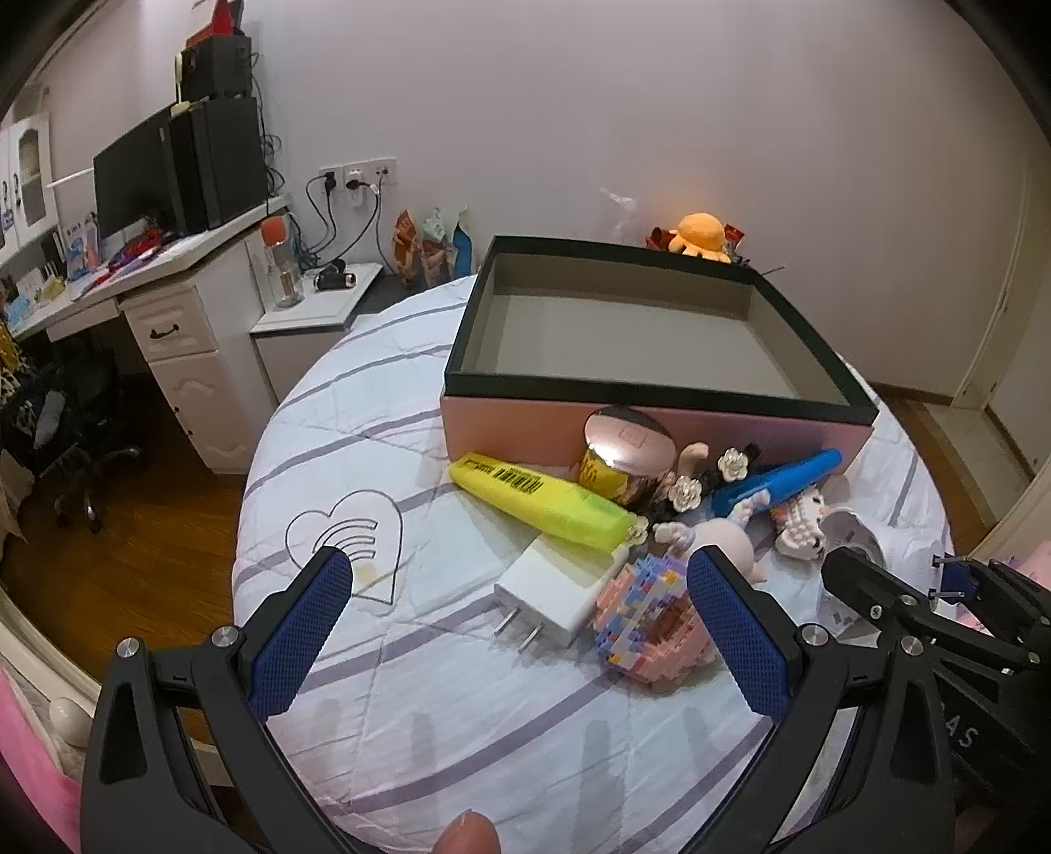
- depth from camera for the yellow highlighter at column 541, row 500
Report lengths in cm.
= 17.6
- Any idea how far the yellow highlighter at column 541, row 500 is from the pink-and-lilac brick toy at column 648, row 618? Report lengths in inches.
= 2.7
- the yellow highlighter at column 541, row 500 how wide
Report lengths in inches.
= 1.0
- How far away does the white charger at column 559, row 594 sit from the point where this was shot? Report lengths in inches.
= 6.1
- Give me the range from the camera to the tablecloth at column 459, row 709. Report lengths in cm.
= 13.4
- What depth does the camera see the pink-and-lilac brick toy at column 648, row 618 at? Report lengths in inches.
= 5.4
